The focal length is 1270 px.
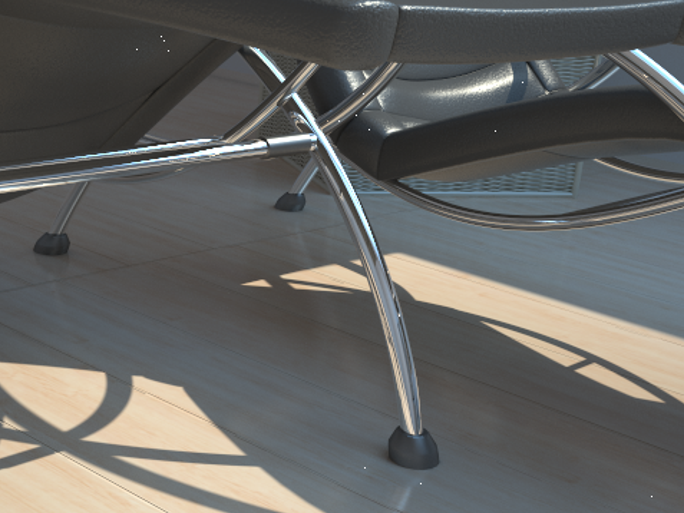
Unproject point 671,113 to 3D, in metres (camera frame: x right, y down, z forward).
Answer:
(0.44, -0.19, 1.79)

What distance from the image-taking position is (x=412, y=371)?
1.83 metres

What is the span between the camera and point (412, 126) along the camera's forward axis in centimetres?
210

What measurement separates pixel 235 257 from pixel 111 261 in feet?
0.93

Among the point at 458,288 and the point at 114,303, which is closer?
the point at 114,303

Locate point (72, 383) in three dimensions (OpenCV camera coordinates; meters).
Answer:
(-0.43, 0.20, 1.99)

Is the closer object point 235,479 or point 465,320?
point 235,479

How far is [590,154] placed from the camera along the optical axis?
2.10m

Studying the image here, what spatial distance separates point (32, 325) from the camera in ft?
7.29

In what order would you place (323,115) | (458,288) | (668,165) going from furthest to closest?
(668,165) → (458,288) → (323,115)

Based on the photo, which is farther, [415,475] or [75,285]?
[75,285]

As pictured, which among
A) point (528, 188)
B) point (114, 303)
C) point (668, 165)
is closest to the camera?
point (114, 303)

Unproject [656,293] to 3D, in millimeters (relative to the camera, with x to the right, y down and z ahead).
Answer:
(673, 82, 2832)

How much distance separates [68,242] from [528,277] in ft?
3.30

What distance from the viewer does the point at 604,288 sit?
2.82 m

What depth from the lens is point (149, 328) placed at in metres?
2.27

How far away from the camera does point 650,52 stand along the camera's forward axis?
415 centimetres

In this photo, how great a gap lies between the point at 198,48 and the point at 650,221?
1.98m

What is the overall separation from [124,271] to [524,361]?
2.74 feet

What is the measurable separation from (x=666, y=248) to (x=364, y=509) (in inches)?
69.3

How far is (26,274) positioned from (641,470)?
1260mm

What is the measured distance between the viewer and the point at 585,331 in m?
2.52

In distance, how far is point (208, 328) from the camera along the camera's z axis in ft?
7.56
